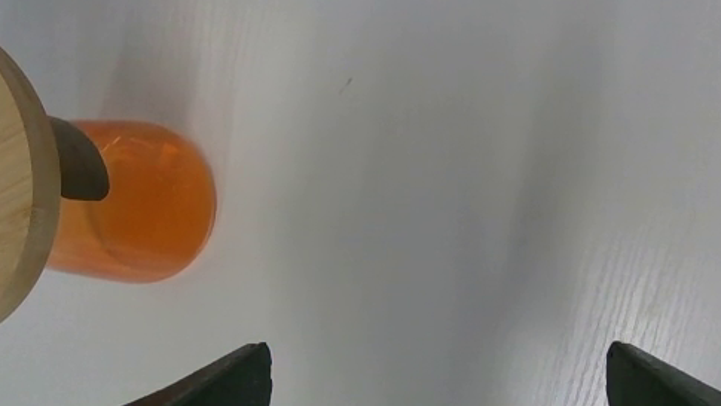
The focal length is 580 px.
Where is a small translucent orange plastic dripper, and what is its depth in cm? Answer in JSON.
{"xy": [138, 235], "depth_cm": 28.0}
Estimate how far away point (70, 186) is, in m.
0.234
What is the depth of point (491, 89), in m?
0.299
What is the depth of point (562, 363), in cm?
30.4
